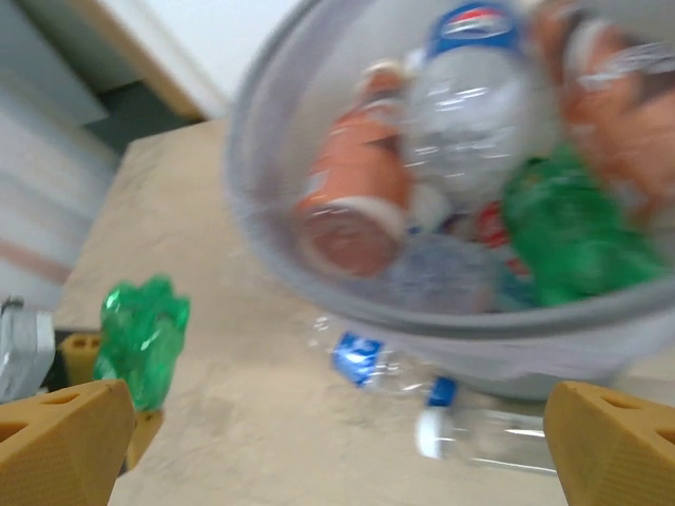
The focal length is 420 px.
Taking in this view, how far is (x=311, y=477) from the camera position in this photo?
0.403 metres

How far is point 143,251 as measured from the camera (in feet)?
2.246

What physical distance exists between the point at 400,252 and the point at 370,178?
39 millimetres

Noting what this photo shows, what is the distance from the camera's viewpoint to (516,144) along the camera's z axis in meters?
0.193

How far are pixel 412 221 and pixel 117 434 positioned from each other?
0.518ft

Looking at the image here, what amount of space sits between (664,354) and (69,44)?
3.083m

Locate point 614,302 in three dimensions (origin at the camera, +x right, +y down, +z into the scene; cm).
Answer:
(7.5, 1.4, 11.0)

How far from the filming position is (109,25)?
2.151ft

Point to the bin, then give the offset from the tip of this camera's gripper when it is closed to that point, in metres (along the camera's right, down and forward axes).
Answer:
(496, 337), offset (0.046, -0.008, 0.027)

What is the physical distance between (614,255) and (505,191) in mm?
83

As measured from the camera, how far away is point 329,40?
0.273 meters

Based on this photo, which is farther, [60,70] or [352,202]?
[60,70]

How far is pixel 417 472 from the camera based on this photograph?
1.200ft

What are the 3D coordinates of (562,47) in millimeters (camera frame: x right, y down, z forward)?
(122, -108, 220)

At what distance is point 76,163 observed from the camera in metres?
0.826

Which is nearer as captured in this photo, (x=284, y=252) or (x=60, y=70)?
(x=284, y=252)

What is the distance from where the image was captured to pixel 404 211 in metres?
0.201

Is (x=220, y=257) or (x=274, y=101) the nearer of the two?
(x=274, y=101)

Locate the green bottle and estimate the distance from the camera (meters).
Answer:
[142,332], 0.276 meters
